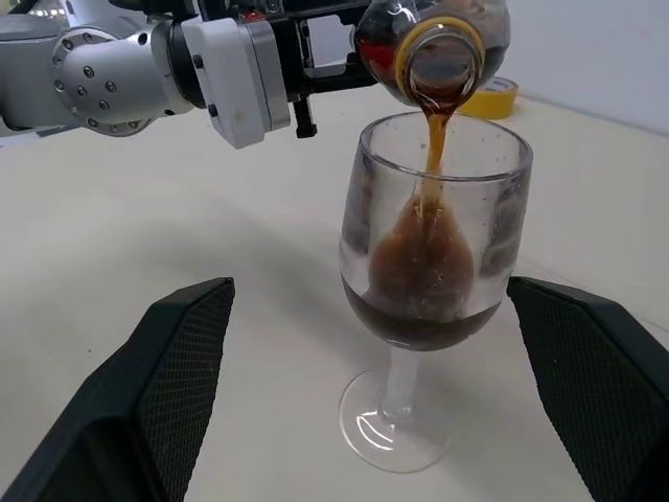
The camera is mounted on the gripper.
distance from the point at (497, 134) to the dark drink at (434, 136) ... 2.4 centimeters.
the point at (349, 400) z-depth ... 26.2 centimeters.
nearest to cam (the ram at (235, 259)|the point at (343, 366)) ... Ram not found.
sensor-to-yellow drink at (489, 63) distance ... No yellow drink in this image.
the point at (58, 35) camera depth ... 21.4 centimeters.
